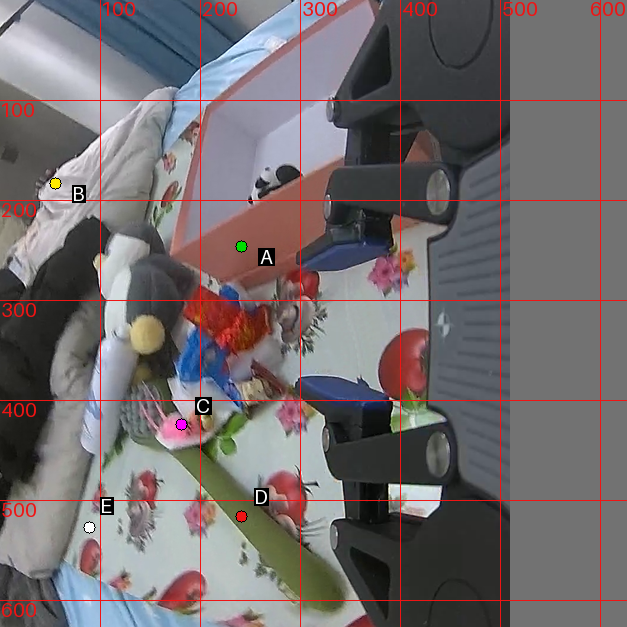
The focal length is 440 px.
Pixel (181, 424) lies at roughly 54.7 centimetres from the camera.
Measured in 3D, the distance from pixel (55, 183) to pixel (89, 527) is 123.9 centimetres.
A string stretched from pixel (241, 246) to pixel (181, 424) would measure 23.4 centimetres.
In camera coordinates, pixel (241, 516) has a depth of 42.8 centimetres.
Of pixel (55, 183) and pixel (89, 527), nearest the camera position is pixel (89, 527).
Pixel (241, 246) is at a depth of 52.9 centimetres.
